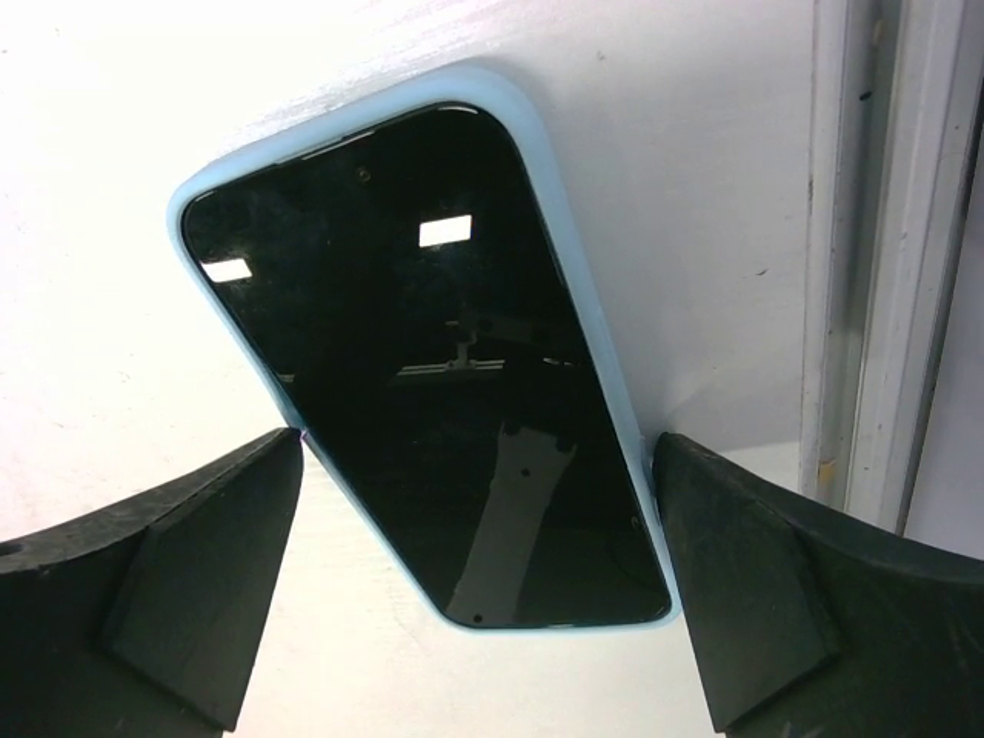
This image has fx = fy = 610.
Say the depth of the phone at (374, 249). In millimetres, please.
About 113 millimetres.
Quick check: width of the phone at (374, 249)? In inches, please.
About 3 inches, judging by the image.
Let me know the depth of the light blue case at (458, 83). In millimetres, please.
Close to 98 millimetres.
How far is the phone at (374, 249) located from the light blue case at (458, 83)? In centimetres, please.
The distance is about 3 centimetres.
